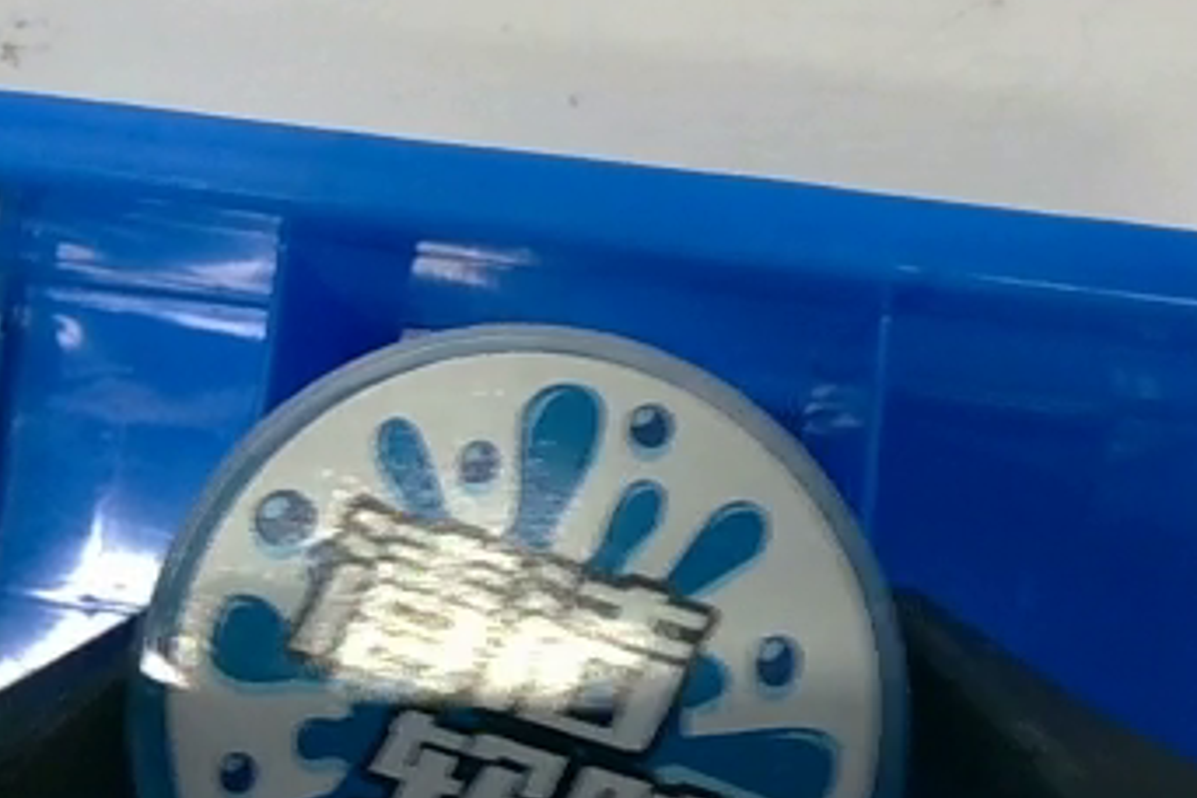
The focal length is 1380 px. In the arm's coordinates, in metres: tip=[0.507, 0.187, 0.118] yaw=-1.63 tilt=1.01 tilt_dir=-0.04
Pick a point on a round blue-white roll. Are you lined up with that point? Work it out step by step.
Round blue-white roll: at (519, 719)
Spot straight below the gripper: (547, 621)
Offset right in the picture: about 0.000 m
Offset up in the picture: about -0.008 m
Picture right, in the arm's axes = (cos(yaw), sin(yaw)) = (cos(-1.63), sin(-1.63)) = (-0.059, -0.998)
Picture up, in the arm's axes = (-sin(yaw), cos(yaw)) = (0.998, -0.059)
Move = offset right * picture right + offset up * picture up = 0.000 * (-0.059, -0.998) + (-0.008) * (0.998, -0.059) = (-0.008, 0.000) m
Target = tip + move = (0.507, 0.187) + (-0.008, 0.000) = (0.499, 0.187) m
Length of the move = sqrt((-0.008)^2 + 0.000^2) = 0.008 m
Lined up (within 0.02 m)? 0.008 < 0.02, so yes
